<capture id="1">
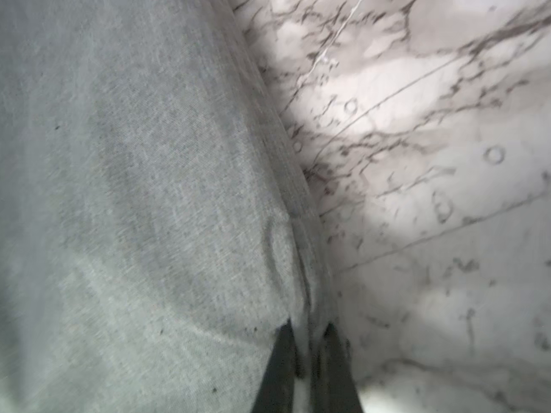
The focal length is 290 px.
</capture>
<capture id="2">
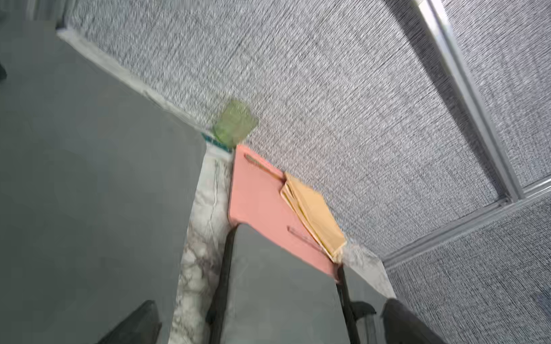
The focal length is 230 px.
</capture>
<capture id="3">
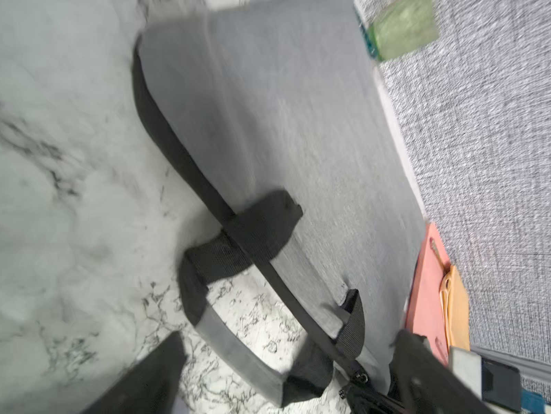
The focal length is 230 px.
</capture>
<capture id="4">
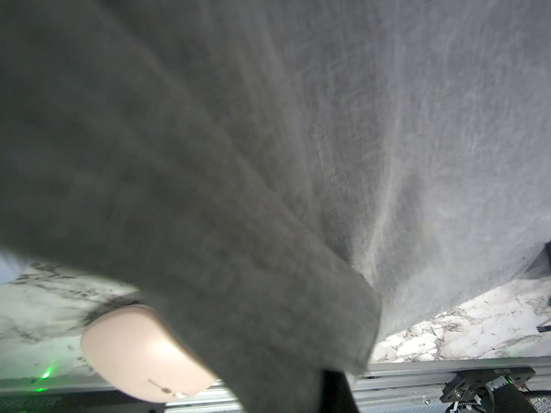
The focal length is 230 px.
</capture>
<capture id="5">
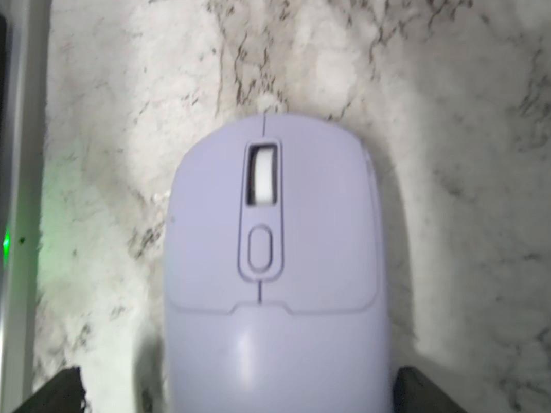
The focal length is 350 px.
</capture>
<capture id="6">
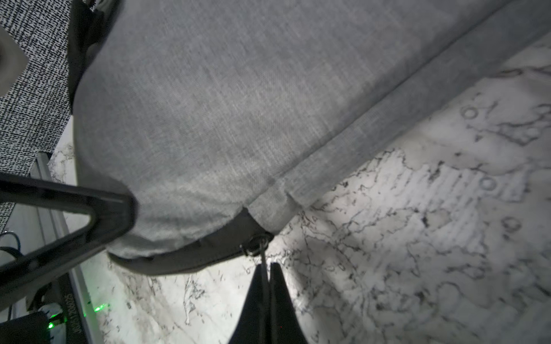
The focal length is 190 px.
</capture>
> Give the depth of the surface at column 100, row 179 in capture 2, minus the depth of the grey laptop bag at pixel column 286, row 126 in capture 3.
4.3 centimeters
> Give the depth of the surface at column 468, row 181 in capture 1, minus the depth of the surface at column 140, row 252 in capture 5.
-3.6 centimeters
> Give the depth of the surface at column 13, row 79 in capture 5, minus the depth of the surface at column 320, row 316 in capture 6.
3.3 centimeters
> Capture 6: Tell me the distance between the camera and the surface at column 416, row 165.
9.4 centimeters
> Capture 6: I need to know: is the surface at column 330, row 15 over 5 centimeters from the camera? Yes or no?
Yes
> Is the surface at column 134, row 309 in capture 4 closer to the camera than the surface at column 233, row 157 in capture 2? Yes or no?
Yes
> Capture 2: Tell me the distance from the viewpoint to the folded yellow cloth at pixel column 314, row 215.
63.3 centimeters
